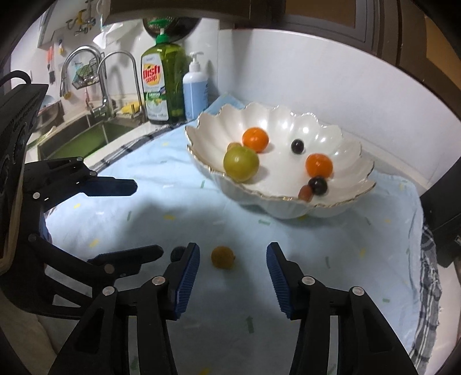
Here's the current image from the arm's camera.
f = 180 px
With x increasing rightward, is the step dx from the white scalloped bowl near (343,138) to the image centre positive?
no

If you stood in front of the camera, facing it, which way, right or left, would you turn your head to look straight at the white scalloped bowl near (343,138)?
left

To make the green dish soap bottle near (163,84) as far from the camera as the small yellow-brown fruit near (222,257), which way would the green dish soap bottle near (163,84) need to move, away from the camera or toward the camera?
toward the camera

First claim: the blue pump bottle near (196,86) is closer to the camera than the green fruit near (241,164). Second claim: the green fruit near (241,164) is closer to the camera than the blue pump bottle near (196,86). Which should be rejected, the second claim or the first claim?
the first claim

